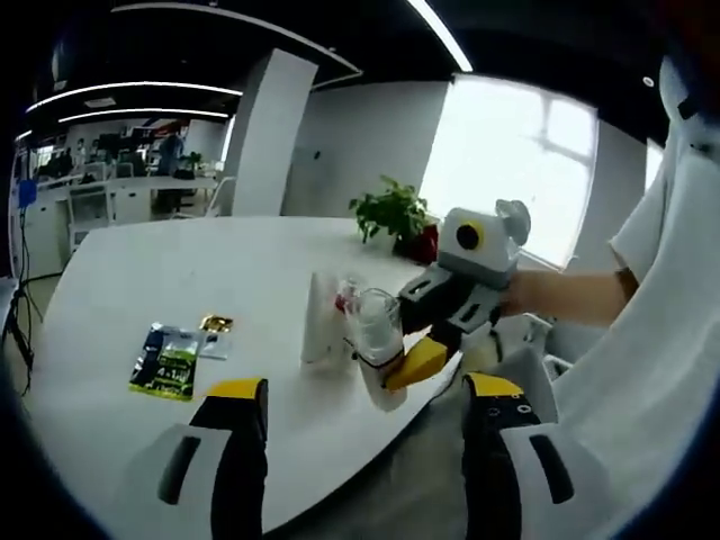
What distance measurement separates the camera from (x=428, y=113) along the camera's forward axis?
2267mm

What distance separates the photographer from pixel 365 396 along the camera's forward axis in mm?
347

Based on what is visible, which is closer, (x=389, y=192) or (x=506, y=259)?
(x=506, y=259)

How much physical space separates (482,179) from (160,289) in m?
2.587

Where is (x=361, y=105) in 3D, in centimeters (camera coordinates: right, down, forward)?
(-3.9, -229.6, 274.7)

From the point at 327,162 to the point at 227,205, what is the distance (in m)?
1.554

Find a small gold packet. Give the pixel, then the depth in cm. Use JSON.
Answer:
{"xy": [214, 325], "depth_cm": 38.5}

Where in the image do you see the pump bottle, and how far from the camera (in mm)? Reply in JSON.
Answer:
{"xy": [377, 338], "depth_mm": 141}

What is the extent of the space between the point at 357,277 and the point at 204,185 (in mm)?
2294

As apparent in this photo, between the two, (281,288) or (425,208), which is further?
(425,208)

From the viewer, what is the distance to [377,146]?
272.3cm

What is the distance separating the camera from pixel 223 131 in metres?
4.272

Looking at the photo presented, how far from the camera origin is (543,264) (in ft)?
5.908

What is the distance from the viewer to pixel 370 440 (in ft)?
0.886

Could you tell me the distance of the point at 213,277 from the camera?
537mm

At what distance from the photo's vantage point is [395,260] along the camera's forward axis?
1064 millimetres

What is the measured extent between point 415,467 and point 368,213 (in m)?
1.020

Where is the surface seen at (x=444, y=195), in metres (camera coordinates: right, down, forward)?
(0.873, -0.811, 2.394)

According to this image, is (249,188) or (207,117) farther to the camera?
(207,117)
